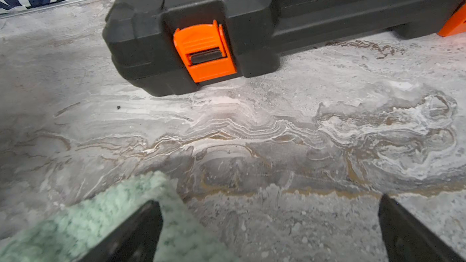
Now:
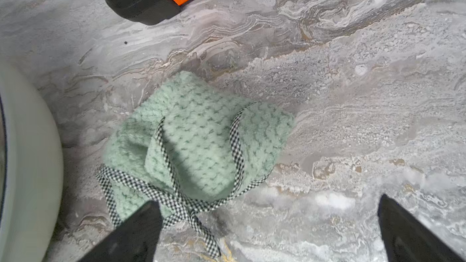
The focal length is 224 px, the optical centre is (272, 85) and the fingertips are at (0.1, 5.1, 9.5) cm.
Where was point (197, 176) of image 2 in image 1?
out of view
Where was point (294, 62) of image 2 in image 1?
[331, 213]
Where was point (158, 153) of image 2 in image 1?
out of view
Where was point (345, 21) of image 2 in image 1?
[421, 171]
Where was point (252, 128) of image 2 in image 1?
out of view
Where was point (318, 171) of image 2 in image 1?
out of view
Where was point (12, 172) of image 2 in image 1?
out of view
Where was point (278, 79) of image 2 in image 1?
[300, 235]
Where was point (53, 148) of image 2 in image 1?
out of view
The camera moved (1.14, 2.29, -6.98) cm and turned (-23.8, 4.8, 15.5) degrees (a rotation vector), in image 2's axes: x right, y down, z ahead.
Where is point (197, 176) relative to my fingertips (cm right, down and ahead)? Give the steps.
In image 1: out of view, so can't triangulate
Depth ≈ 19.1 cm
Right of the camera ≈ -6.3 cm
Down from the camera ≈ 7.2 cm
From the fingertips = (right, down, depth) - fingertips = (-6.3, 7.2, 19.1) - (0.1, 5.1, 9.5) = (-6.4, 2.1, 9.6) cm
Is that point where the fingertips would close? no
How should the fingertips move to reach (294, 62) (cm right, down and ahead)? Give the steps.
In image 1: (331, 213)
Lens distortion: small, but non-square pixels can throw off triangulation
Depth ≈ 22.5 cm
Right of the camera = (x - centre x) · depth / focal length = (294 - 272) · 22.5 / 224 = 2.2 cm
Down from the camera = (y - centre y) · depth / focal length = (62 - 85) · 22.5 / 224 = -2.3 cm
From the fingertips = (right, down, depth) - fingertips = (2.2, -2.3, 22.5) - (0.1, 5.1, 9.5) = (2.1, -7.4, 13.0) cm
Is that point where the fingertips would close? no
